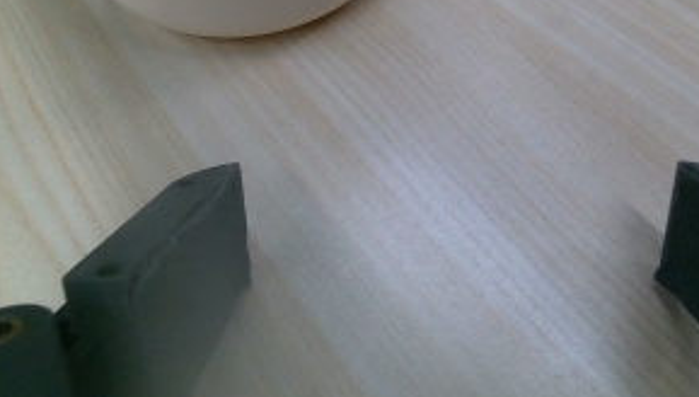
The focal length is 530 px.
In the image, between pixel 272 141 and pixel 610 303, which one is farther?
pixel 272 141

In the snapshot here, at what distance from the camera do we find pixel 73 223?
0.383ft

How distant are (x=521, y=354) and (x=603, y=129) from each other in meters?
0.054

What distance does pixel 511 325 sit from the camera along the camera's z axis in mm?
97

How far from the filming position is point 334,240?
4.26 inches

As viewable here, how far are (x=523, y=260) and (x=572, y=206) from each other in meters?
0.016

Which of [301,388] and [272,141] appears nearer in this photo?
[301,388]

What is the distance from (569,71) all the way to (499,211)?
41 millimetres

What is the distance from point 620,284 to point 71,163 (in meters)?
0.119

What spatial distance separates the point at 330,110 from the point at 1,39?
8.9 cm

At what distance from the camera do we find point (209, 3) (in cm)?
11.8

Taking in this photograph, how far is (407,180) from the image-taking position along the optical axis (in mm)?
112

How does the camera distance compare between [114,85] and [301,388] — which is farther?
[114,85]

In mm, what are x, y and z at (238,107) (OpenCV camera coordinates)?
(-25, -21, 125)

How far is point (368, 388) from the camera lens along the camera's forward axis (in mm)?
96

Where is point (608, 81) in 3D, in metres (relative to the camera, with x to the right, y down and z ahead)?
(0.062, -0.028, 0.117)

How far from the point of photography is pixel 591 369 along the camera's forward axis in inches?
3.65

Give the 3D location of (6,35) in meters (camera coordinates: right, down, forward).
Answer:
(-0.088, -0.042, 0.142)

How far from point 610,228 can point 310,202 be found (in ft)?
0.204

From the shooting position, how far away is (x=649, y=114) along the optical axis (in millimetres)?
112

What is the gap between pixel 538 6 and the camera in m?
0.129
